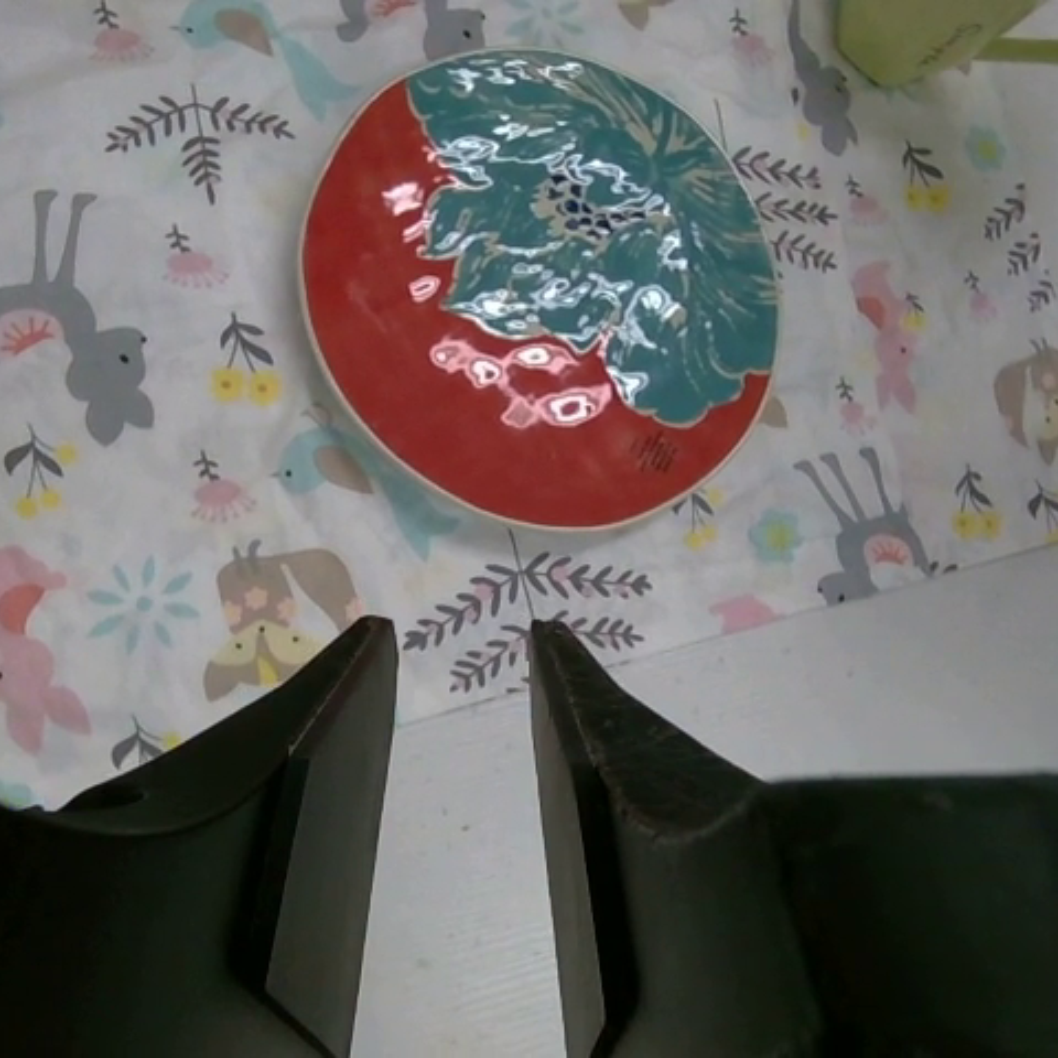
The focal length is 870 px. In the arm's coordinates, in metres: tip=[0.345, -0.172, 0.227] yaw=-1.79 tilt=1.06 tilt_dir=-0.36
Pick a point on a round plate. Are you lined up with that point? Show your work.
Round plate: at (541, 296)
Where the gripper would land, going straight down: (355, 661)
Error right in the image ≈ 0.078 m
Error up in the image ≈ 0.160 m
Image right, in the arm's axes = (cos(yaw), sin(yaw)) = (cos(-1.79), sin(-1.79)) = (-0.217, -0.976)
Image up, in the arm's axes = (-sin(yaw), cos(yaw)) = (0.976, -0.217)
Move = error right * image right + error up * image up = 0.078 * (-0.217, -0.976) + 0.160 * (0.976, -0.217) = (0.139, -0.111) m
Goal = tip + move = (0.345, -0.172) + (0.139, -0.111) = (0.484, -0.283) m
Length of the move = sqrt(0.139^2 + (-0.111)^2) = 0.178 m
Lined up (within 0.02 m)? 0.178 >= 0.02, so no
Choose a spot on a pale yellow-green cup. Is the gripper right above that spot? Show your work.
Pale yellow-green cup: at (898, 42)
Where the gripper would land, going straight down: (355, 661)
Error right in the image ≈ 0.252 m
Error up in the image ≈ 0.295 m
Image right, in the arm's axes = (cos(yaw), sin(yaw)) = (cos(-1.79), sin(-1.79)) = (-0.217, -0.976)
Image up, in the arm's axes = (-sin(yaw), cos(yaw)) = (0.976, -0.217)
Move = error right * image right + error up * image up = 0.252 * (-0.217, -0.976) + 0.295 * (0.976, -0.217) = (0.233, -0.310) m
Goal = tip + move = (0.345, -0.172) + (0.233, -0.310) = (0.578, -0.482) m
Length of the move = sqrt(0.233^2 + (-0.310)^2) = 0.388 m
Lined up (within 0.02 m)? 0.388 >= 0.02, so no
